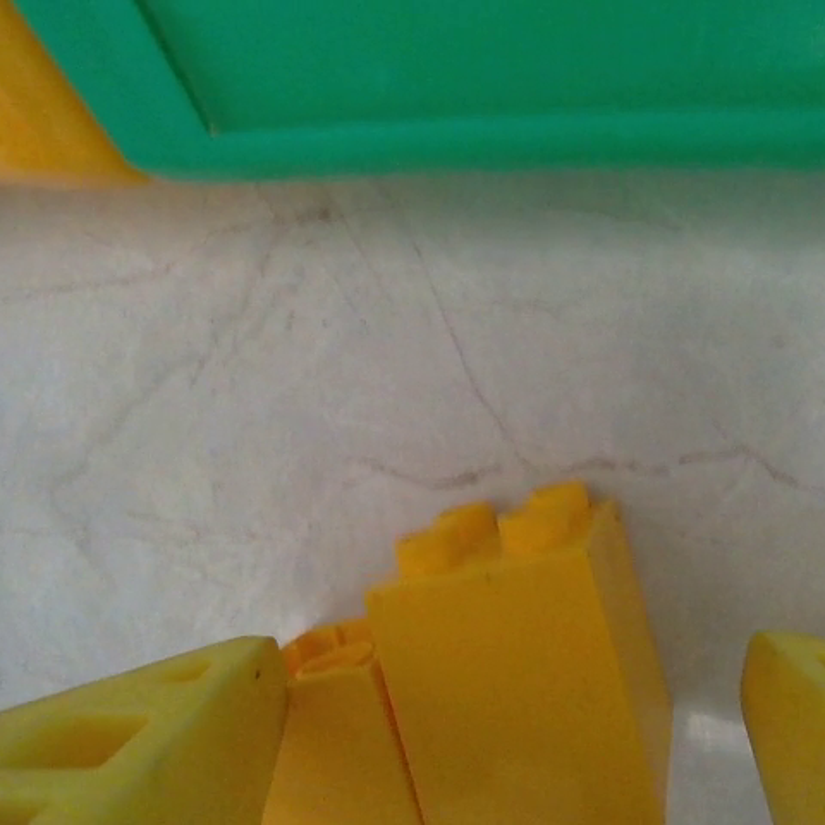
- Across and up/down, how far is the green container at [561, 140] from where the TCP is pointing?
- 0.5cm right and 6.7cm up, roughly.
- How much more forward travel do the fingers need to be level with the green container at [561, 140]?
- Roughly 1.5cm ahead of the tips.
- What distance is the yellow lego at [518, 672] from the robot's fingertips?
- roughly 0.8cm
